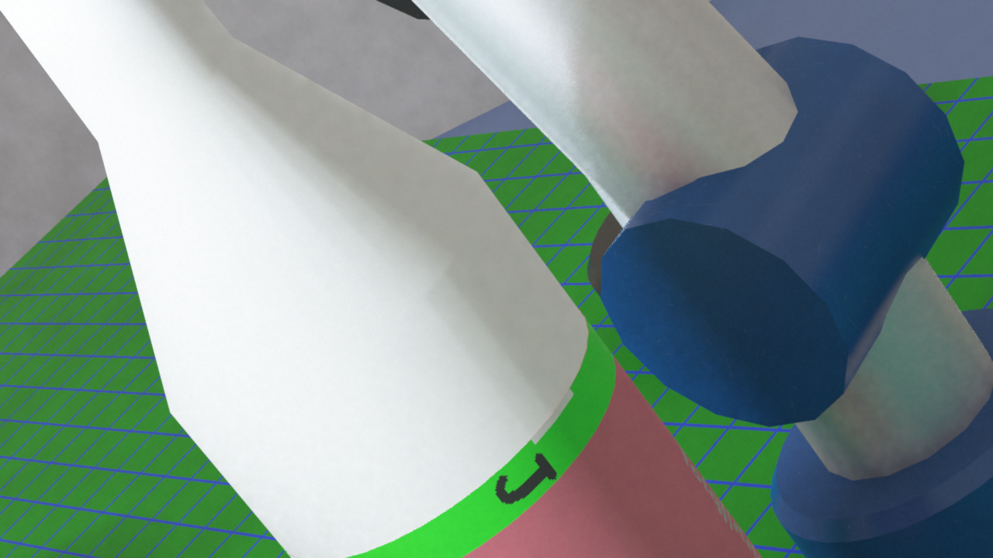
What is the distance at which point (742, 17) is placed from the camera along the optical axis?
298.6cm

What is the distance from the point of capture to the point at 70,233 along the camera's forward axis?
4.498 ft

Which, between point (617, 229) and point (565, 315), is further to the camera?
point (617, 229)

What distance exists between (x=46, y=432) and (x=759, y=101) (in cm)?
61.7

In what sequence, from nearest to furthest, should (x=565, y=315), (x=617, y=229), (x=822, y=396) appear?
(x=565, y=315), (x=822, y=396), (x=617, y=229)

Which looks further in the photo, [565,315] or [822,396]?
[822,396]

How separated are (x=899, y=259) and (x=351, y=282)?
18.1cm

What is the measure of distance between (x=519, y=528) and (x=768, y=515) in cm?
24.3

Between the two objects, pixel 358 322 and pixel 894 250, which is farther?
pixel 894 250

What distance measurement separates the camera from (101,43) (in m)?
0.446

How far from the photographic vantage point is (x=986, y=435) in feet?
1.955

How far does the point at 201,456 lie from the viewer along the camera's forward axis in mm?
990

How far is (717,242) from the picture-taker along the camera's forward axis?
1.852 ft

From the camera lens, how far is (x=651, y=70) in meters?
0.570

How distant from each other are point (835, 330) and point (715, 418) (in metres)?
0.199

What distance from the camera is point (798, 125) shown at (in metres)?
0.583

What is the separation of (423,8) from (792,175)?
95 millimetres

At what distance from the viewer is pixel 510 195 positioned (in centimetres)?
101.6

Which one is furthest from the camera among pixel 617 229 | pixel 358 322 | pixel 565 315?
pixel 617 229

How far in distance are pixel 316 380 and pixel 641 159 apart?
15.1 cm

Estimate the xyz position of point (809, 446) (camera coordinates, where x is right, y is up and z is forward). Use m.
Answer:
(0.081, -0.043, 0.641)

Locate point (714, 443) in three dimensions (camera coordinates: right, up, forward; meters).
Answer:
(0.066, -0.050, 0.748)

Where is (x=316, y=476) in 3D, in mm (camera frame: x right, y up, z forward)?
(-34, -37, 461)
